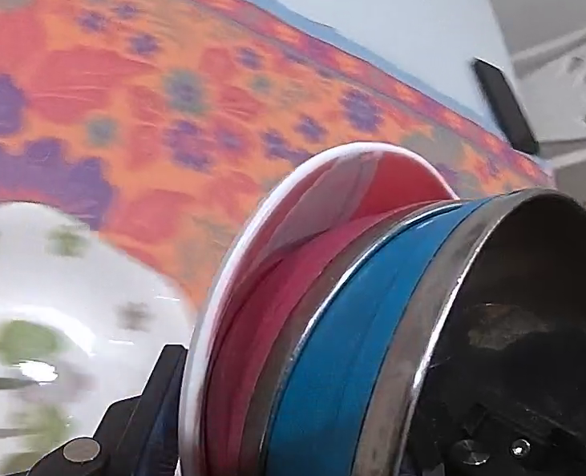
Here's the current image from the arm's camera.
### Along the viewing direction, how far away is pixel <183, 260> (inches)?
12.5 inches

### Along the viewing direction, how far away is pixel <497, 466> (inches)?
2.9 inches

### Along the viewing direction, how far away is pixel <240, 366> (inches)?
4.1 inches

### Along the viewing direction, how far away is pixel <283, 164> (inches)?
15.5 inches

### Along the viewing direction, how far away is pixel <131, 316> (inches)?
9.9 inches

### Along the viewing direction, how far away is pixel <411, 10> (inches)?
25.9 inches

